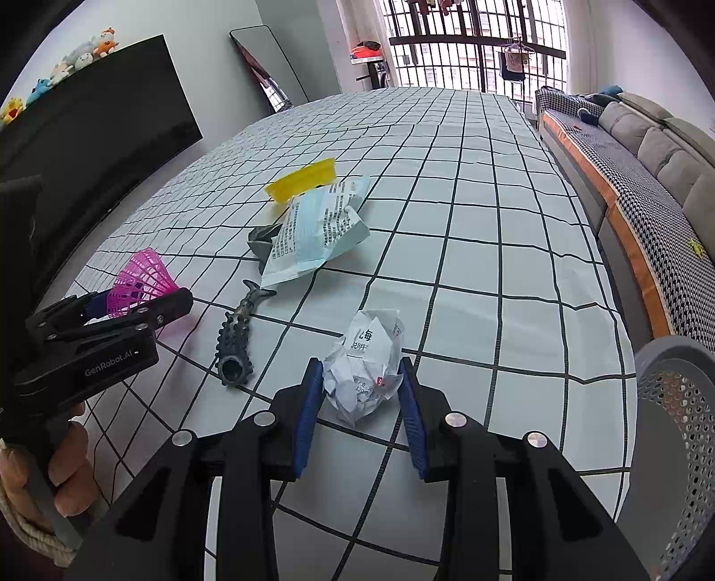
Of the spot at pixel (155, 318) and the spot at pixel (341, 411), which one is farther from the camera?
The spot at pixel (155, 318)
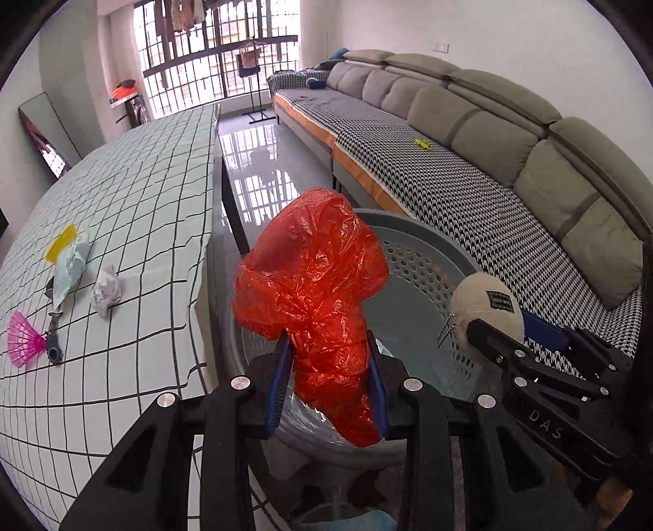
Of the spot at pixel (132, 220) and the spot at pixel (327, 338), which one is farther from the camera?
The spot at pixel (132, 220)
